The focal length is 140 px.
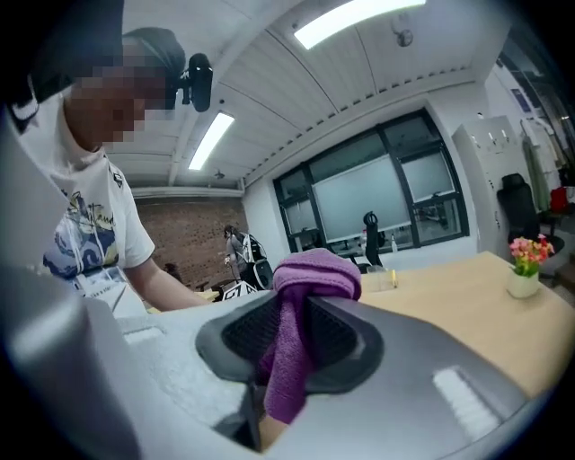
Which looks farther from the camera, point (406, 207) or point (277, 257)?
point (277, 257)

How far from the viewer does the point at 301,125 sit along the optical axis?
1992mm

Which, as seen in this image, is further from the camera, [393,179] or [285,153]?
[285,153]

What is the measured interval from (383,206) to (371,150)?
1.018 meters

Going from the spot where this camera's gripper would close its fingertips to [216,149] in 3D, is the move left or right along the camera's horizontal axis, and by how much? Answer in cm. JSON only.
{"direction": "left", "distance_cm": 127.7}

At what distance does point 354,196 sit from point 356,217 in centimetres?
39.1

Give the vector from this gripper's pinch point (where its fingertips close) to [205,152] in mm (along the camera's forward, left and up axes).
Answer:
(1421, 1138, 1074)

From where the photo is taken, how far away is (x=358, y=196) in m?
2.258

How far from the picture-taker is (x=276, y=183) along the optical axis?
3.314 meters

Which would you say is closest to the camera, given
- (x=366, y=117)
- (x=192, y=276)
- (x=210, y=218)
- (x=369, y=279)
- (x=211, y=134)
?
(x=369, y=279)

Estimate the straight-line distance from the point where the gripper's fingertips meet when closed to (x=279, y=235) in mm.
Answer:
2985

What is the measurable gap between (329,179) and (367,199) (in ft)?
2.720

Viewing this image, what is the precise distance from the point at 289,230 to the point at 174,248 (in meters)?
2.541

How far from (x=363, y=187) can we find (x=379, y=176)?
333mm

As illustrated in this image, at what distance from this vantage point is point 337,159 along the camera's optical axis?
2.439 m

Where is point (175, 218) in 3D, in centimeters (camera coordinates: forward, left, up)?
(236.5, 239.8, 19.8)

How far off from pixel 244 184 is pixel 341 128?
103.70 inches

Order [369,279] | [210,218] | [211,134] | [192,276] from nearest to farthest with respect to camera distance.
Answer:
[369,279]
[211,134]
[192,276]
[210,218]

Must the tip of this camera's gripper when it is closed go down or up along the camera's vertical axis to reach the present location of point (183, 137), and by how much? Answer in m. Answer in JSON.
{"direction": "up", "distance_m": 1.219}

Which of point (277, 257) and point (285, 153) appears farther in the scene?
point (277, 257)

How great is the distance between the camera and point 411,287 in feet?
1.603

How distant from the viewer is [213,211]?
3050 mm

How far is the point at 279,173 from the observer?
312.1 cm

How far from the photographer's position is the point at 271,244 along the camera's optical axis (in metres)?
3.260

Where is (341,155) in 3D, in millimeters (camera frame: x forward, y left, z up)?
(2371, -986, 1395)

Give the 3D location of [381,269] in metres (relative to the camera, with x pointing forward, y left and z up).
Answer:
(0.620, -0.471, -0.217)

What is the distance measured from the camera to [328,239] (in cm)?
271.5
